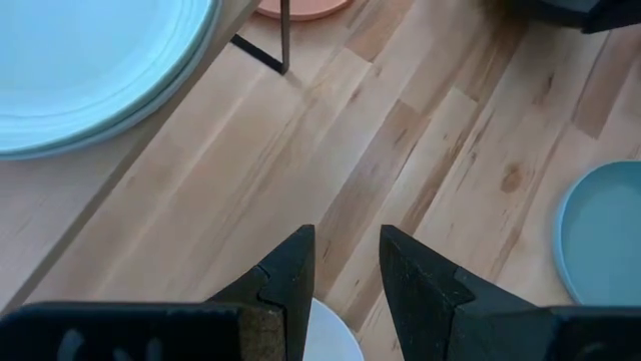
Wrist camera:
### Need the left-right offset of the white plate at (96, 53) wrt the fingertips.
5.1in to the left

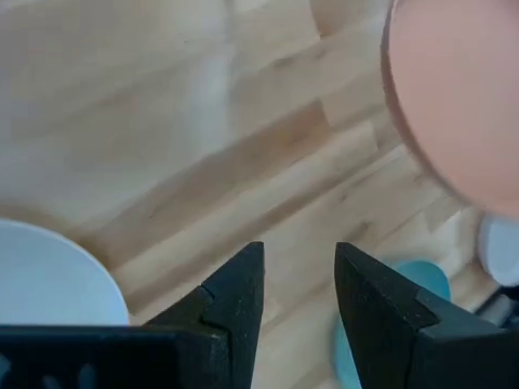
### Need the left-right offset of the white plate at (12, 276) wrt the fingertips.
7.3in to the left

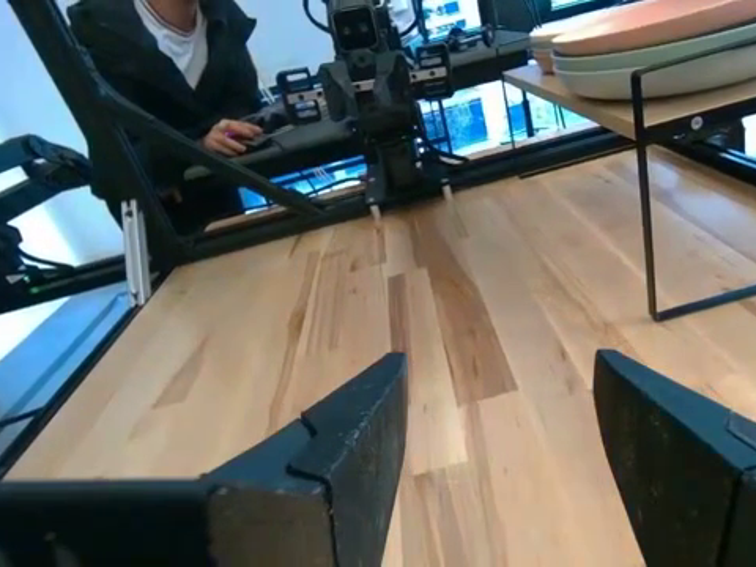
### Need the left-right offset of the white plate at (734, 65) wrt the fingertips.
6.4in to the right

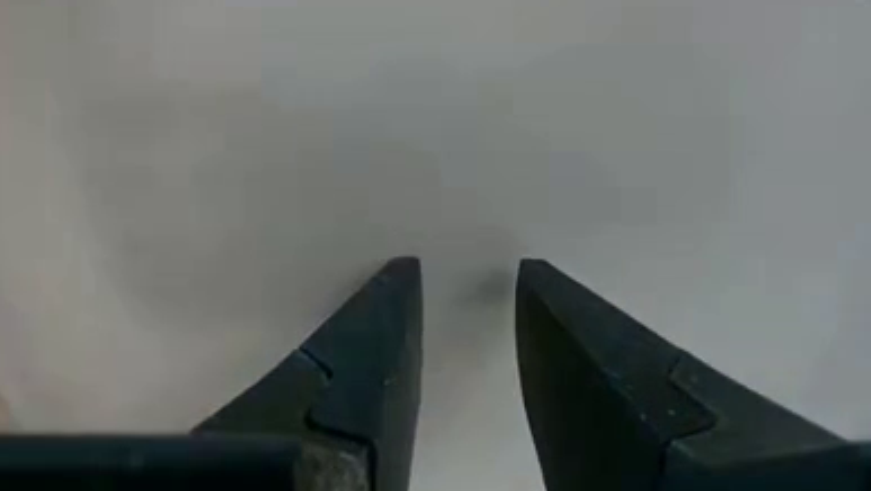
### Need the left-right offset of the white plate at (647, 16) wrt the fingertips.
1.1in to the right

